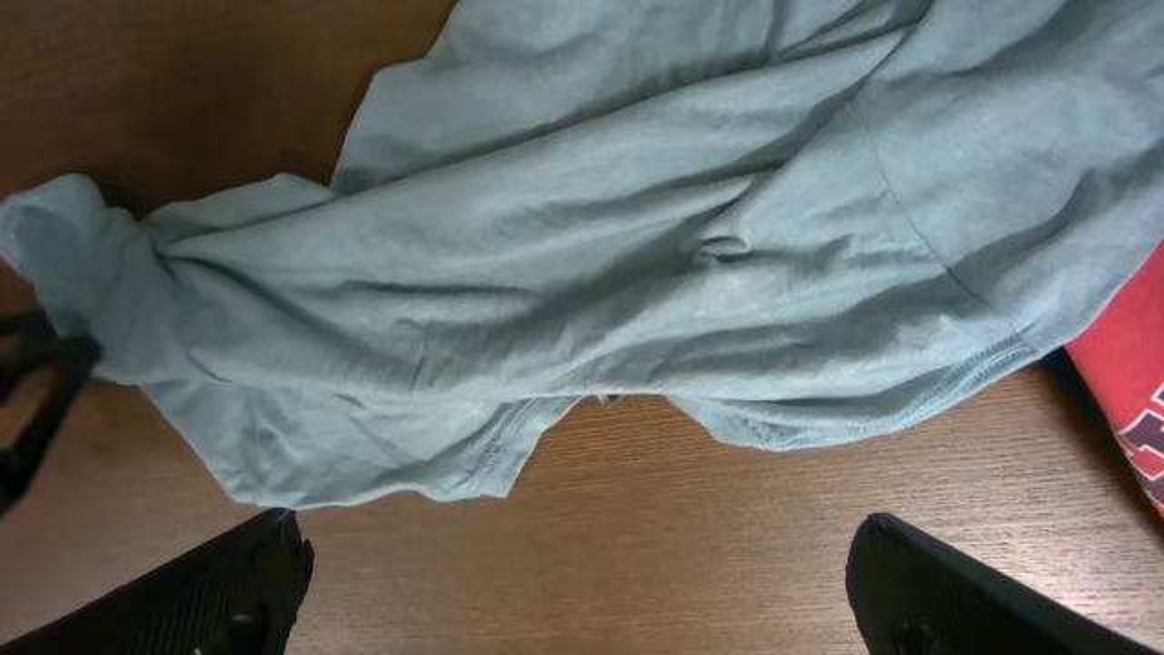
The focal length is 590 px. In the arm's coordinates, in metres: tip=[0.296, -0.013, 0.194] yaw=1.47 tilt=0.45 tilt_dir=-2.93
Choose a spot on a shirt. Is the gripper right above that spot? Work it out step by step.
Shirt: at (635, 255)
Going straight down, the gripper lands at: (637, 393)
Gap right in the picture ≈ -0.002 m
Gap up in the picture ≈ 0.069 m
Picture right, in the arm's axes = (cos(yaw), sin(yaw)) = (cos(1.47), sin(1.47)) = (0.101, 0.995)
Picture up, in the arm's axes = (-sin(yaw), cos(yaw)) = (-0.995, 0.101)
Move = gap right × picture right + gap up × picture up = -0.002 × (0.101, 0.995) + 0.069 × (-0.995, 0.101) = (-0.069, 0.005) m
Target = tip + move = (0.296, -0.013) + (-0.069, 0.005) = (0.227, -0.008) m
Distance to move = √((-0.069)² + 0.005²) = 0.069 m
Lined up (within 0.02 m)? 0.069 ≥ 0.02, so no
